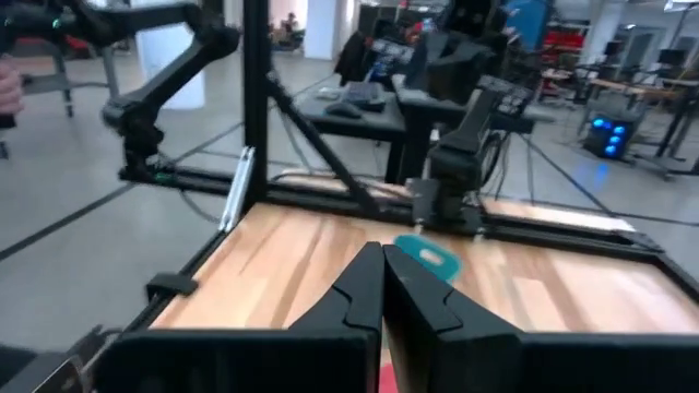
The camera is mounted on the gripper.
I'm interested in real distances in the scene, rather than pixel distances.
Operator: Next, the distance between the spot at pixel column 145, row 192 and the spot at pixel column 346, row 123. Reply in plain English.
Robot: Close to 202.0 cm.
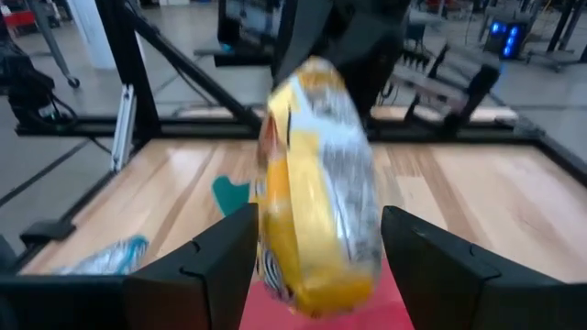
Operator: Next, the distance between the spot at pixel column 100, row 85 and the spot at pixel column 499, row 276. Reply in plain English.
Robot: Close to 384.7 cm.
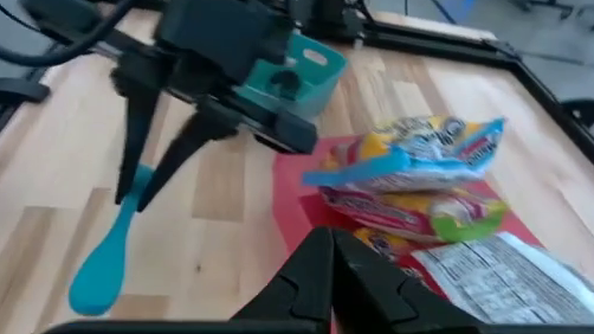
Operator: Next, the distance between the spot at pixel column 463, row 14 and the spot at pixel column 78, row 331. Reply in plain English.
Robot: Close to 413.7 cm.
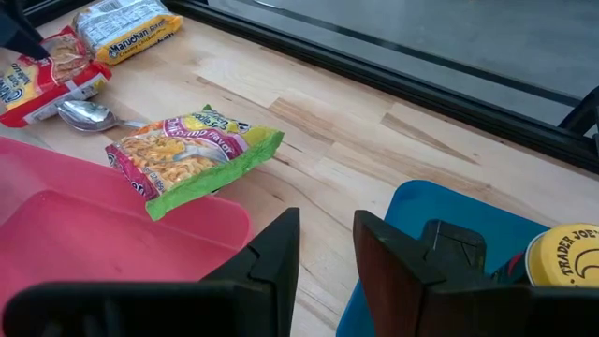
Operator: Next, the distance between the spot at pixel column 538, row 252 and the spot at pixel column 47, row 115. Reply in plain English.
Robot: Close to 45.9 cm.
